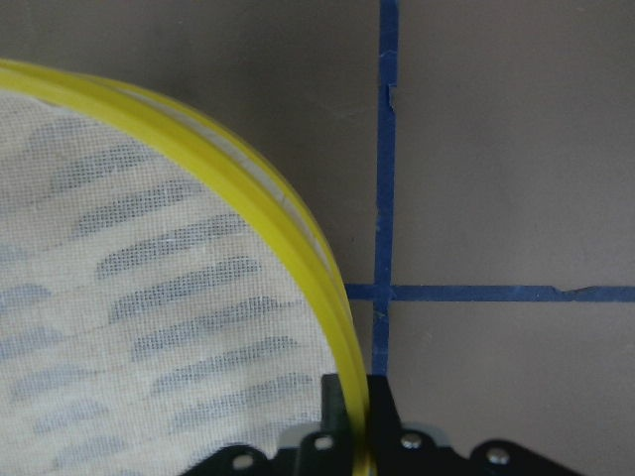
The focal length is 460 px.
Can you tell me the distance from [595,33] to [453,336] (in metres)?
0.183

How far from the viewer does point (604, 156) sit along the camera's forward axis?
0.255 m

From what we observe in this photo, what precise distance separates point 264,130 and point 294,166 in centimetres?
2.5

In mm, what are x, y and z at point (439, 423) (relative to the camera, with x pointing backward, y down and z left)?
(-294, 118, -76)

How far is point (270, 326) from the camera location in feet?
0.536

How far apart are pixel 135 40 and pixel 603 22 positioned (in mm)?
246

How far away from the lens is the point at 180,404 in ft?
0.558

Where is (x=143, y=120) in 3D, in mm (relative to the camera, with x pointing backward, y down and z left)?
(-118, -30, 45)

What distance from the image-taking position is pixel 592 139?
25.3cm

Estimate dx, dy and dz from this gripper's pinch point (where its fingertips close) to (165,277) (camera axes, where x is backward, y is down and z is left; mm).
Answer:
(-2, -44, 66)

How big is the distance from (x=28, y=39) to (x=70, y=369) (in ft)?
0.606

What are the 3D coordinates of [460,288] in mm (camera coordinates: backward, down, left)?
(-273, 30, -83)

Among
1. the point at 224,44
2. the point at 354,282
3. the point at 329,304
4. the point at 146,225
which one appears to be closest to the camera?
the point at 329,304

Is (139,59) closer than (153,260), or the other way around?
(153,260)

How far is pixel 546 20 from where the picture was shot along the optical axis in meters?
0.239

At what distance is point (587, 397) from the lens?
28.9 cm

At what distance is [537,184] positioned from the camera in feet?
0.849

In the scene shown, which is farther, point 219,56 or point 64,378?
point 219,56

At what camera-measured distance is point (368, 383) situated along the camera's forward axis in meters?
0.148

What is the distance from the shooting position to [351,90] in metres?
0.249

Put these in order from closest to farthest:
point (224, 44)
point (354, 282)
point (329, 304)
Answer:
point (329, 304) < point (224, 44) < point (354, 282)

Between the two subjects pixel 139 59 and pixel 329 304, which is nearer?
pixel 329 304

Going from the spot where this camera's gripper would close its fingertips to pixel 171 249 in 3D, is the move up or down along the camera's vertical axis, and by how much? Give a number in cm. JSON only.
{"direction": "up", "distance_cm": 5.4}

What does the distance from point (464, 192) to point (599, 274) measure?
9.5 cm

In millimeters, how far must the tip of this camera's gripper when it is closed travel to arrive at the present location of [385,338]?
124

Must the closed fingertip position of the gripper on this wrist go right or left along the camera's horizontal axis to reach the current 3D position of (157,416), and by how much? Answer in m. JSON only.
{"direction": "left", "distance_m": 0.072}

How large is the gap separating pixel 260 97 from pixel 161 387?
0.511 feet
